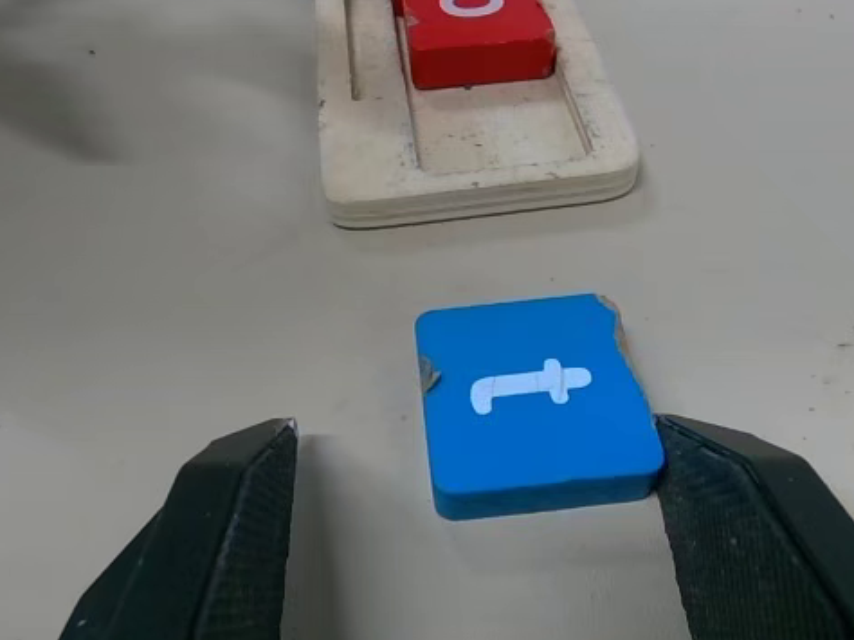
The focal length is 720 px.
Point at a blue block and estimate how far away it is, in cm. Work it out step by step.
Pixel: (539, 417)
Opposite edges: (426, 417), (642, 393)
Size in pixels = √((642 − 426)² + (417 − 393)²) = 217 px
True size ≈ 3.0 cm
Depth = focal length × true size / size in pixels = 720 × 3.0 / 217 = 10.0 cm
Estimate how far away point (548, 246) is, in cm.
12.5
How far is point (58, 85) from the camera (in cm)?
16.1
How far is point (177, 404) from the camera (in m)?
0.111
